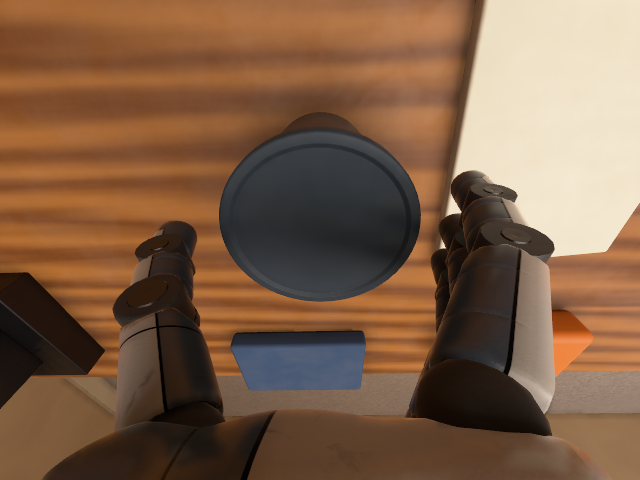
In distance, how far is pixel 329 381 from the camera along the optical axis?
1.357 feet

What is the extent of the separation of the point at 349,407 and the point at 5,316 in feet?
8.438

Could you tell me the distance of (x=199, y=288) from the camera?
0.326 metres

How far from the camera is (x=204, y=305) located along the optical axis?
34.6 cm

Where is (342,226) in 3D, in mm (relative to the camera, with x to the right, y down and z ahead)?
(12, -7, 128)

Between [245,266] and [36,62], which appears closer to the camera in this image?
[245,266]

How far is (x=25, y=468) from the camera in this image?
4.991ft

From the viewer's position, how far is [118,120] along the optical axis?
208 mm

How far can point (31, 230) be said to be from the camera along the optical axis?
274 mm

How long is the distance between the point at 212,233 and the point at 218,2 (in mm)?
194

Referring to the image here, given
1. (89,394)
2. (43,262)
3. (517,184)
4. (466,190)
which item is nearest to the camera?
(466,190)

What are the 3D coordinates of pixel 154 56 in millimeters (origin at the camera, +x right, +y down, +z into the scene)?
(-123, -136, 183)

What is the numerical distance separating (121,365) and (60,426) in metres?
2.730

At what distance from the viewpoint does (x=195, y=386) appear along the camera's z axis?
0.203 feet

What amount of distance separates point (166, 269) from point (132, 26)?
191 mm

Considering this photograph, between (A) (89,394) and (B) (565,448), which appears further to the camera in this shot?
(A) (89,394)

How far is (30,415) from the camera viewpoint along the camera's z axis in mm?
1554

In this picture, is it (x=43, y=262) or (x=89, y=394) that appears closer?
(x=43, y=262)

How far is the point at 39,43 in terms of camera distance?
7.03 inches

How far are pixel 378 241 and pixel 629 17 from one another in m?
0.220

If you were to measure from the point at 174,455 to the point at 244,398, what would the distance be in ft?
8.737

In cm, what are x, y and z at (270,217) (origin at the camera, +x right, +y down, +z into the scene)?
(-2.5, -1.1, 12.5)

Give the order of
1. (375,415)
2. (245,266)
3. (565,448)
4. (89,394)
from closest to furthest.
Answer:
1. (565,448)
2. (245,266)
3. (89,394)
4. (375,415)
